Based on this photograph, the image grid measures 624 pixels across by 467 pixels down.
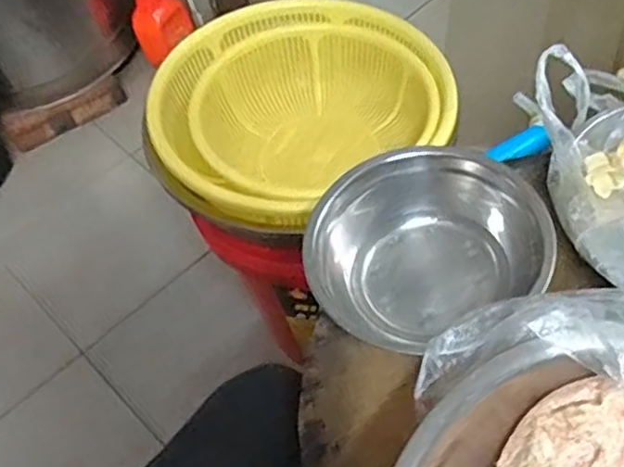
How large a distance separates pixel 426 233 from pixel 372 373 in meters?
0.115

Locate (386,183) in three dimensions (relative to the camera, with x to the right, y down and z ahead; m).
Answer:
(0.056, -0.037, 0.514)

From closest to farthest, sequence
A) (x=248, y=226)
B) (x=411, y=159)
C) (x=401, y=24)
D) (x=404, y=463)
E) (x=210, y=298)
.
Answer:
1. (x=404, y=463)
2. (x=411, y=159)
3. (x=248, y=226)
4. (x=401, y=24)
5. (x=210, y=298)

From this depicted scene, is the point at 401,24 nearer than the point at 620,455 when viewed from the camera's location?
No

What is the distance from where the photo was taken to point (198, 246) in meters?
1.235

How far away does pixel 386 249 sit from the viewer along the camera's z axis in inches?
20.49

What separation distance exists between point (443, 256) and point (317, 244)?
9.8 centimetres

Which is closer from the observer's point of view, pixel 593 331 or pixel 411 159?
pixel 593 331

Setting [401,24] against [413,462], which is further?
[401,24]

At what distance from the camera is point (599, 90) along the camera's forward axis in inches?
22.98

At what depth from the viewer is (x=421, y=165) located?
507mm

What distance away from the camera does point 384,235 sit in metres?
0.522

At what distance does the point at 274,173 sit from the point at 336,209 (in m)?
0.416

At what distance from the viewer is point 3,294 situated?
4.702 ft

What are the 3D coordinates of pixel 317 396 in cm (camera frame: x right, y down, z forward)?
(0.4, 11.1, 47.3)

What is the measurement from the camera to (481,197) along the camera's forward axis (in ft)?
1.599

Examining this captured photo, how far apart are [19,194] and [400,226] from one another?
3.821 ft

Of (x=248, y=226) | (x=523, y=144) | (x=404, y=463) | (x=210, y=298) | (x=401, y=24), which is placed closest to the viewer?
(x=404, y=463)

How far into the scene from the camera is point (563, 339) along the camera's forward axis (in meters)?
0.365

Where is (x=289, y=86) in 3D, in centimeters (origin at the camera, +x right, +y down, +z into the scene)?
(-2.6, -18.5, 90.0)

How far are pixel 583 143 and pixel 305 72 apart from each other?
1.495ft

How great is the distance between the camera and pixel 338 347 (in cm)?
48.5

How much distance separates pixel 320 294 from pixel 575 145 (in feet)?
0.742
